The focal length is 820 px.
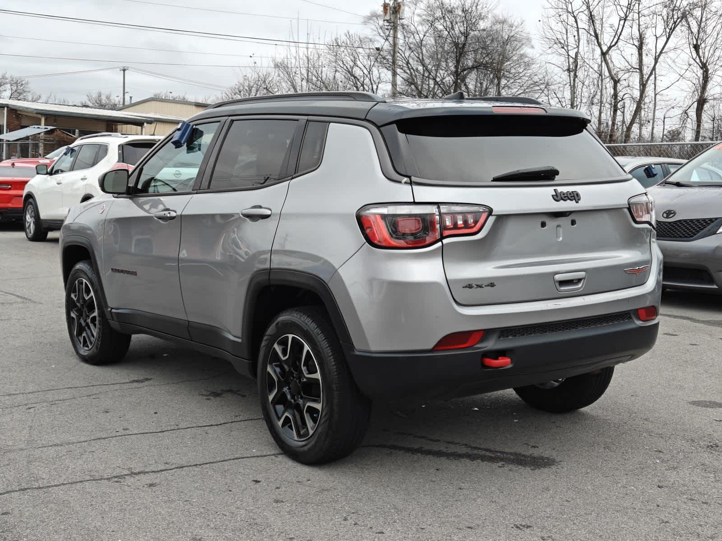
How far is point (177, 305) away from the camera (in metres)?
4.93

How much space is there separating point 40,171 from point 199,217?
446 inches

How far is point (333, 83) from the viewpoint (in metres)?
40.0

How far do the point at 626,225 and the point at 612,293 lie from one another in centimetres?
37

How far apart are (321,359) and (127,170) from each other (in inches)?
96.4

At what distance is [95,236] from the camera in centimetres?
582

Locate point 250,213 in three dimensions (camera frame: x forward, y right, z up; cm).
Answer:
(425, -58, 30)

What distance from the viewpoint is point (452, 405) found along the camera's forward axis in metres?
5.08

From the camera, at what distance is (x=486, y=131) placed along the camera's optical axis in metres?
3.89

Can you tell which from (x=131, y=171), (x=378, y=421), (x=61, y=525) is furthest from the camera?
(x=131, y=171)

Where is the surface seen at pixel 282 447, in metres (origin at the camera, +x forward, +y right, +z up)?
(4.12, -0.40, -0.90)

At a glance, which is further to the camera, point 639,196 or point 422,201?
point 639,196

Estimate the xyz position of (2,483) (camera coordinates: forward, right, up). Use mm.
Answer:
(3736, -1639, -975)

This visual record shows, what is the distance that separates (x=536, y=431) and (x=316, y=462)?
1.36 metres

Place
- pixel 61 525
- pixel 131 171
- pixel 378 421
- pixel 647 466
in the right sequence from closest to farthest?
pixel 61 525 → pixel 647 466 → pixel 378 421 → pixel 131 171

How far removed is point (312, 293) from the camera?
3998mm

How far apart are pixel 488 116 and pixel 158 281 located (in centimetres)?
236

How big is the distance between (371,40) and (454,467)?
38.3 m

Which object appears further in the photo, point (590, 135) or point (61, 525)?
point (590, 135)

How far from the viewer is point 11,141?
116 ft

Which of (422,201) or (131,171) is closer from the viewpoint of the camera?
(422,201)

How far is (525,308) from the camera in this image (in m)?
3.62

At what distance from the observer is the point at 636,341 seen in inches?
157
